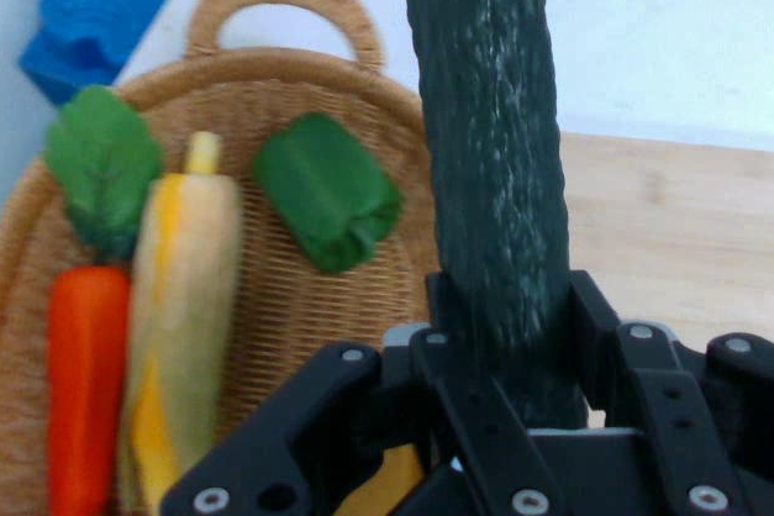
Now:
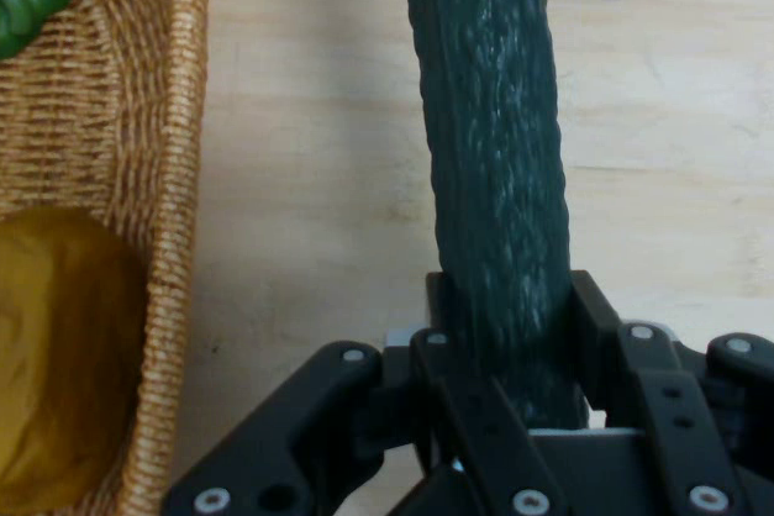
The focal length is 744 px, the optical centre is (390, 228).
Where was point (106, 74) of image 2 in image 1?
[404, 285]
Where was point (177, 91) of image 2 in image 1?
hidden
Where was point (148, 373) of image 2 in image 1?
hidden
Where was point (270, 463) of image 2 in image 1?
on the gripper
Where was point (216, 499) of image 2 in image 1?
on the gripper
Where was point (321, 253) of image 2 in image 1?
hidden
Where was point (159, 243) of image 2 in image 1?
hidden
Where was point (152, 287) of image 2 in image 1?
hidden
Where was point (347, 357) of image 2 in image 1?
on the gripper
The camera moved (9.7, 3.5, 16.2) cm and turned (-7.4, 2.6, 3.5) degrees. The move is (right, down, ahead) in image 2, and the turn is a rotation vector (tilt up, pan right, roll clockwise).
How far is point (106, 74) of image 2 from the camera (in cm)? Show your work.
Match in image 1: (404, 285)
Lens distortion: small
Corrected for the turn = (404, 285) rotated by (7.4, -2.6, -3.5) degrees = (371, 189)
Disparity in x = 371 − 106 = 265 px
Pixels from centre = 371 − 390 = -19 px
Depth = (focal length × move right − pixels from centre × move ahead) / disparity = (744 × 9.7 − (-19) × 16.2) / 265 = (7216.8 − (-307.8)) / 265 = 7524.6 / 265 = 28.4 cm
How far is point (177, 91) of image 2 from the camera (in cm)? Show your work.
Match in image 1: hidden, so can't triangulate
Depth by eye ≈ 21.1 cm
